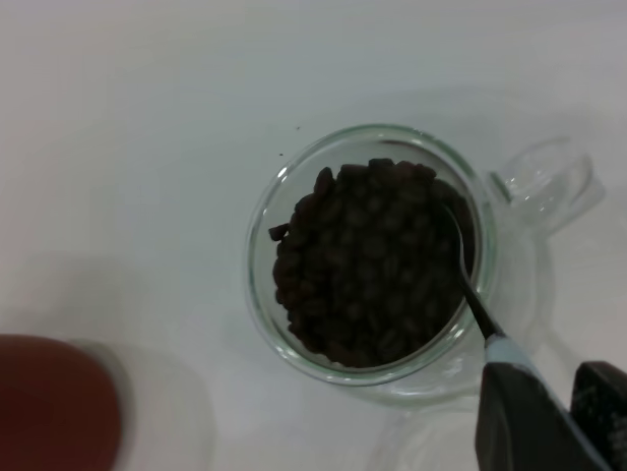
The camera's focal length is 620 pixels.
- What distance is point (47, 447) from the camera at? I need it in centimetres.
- 26.6 centimetres from the camera.
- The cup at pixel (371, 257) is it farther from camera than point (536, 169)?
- nope
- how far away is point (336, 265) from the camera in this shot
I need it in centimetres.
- Around 21.1 centimetres.
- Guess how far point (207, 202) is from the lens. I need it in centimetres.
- 33.6 centimetres or so.
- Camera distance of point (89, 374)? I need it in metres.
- Looks like 0.305 metres.
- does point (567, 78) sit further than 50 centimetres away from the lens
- nope
